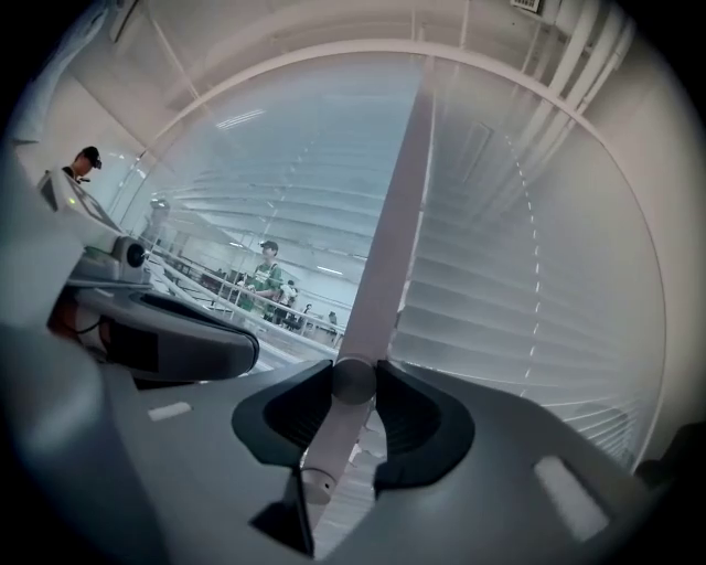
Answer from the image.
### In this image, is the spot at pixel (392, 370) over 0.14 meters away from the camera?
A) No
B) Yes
A

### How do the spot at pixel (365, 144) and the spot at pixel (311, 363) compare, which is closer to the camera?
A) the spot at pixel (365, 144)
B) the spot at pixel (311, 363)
B

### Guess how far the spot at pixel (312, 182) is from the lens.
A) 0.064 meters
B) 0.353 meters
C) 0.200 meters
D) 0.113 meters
C

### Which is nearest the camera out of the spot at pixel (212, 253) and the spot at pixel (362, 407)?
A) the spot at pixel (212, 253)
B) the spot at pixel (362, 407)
B

